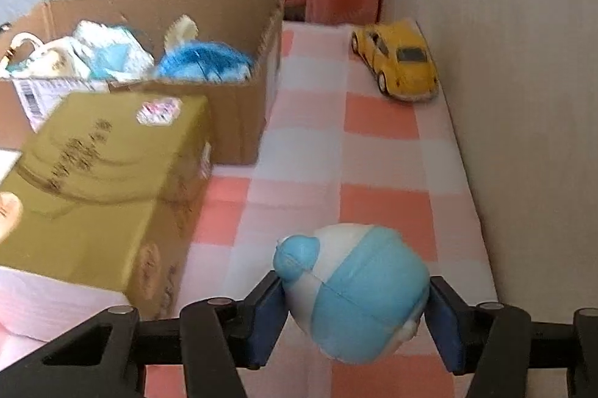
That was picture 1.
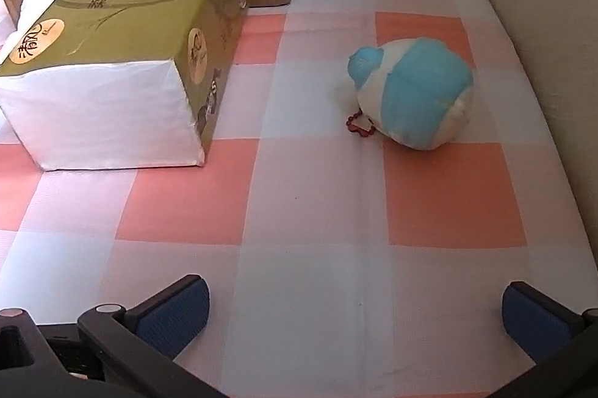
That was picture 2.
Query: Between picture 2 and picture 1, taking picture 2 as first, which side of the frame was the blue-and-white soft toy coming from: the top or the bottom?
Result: the top
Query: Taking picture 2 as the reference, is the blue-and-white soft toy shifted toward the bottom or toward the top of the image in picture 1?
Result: toward the bottom
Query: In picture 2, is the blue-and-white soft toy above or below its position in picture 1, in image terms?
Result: above
